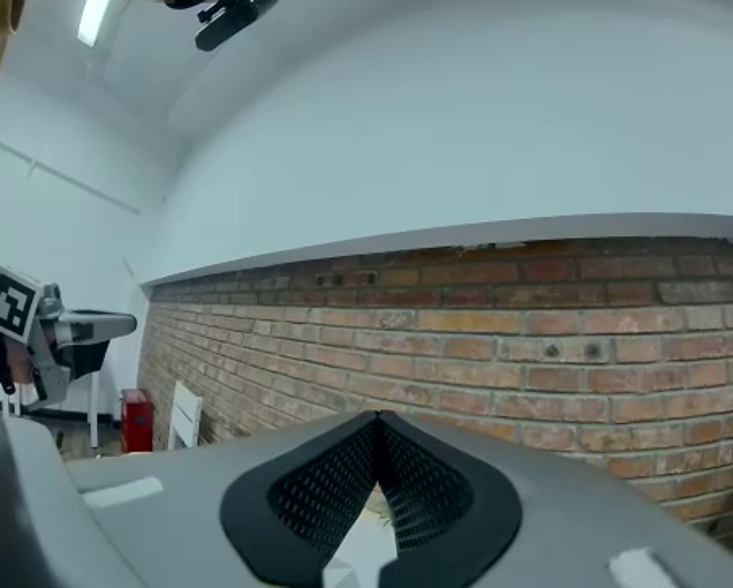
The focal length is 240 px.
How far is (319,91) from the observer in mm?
898

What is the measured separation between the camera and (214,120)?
1.822 metres

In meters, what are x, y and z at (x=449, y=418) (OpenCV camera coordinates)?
(0.177, 0.273, 0.478)

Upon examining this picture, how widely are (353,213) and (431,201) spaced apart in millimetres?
196

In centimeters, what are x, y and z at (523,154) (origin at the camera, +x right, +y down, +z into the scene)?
(31.0, -28.1, 39.1)

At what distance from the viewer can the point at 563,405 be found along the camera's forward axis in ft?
1.200

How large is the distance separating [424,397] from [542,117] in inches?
26.96

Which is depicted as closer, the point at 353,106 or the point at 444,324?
the point at 444,324

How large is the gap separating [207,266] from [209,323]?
0.315 m

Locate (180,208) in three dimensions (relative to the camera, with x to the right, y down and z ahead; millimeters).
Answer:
(-1419, -644, 1562)

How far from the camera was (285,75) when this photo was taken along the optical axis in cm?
123.5

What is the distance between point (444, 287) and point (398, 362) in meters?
0.212

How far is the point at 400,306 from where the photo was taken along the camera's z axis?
0.612 m

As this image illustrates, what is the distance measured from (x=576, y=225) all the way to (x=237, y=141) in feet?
5.556

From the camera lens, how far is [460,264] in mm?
555

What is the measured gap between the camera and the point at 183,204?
1.530m

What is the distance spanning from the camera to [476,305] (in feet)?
1.681

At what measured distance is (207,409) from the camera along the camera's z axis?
968mm

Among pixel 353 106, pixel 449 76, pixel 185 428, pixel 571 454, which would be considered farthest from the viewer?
pixel 185 428

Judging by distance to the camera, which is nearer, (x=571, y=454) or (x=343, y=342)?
(x=571, y=454)

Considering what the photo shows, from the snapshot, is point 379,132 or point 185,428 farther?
point 185,428

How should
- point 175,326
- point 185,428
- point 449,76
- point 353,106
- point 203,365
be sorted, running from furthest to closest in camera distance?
point 175,326, point 203,365, point 185,428, point 353,106, point 449,76

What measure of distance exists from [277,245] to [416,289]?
435 millimetres
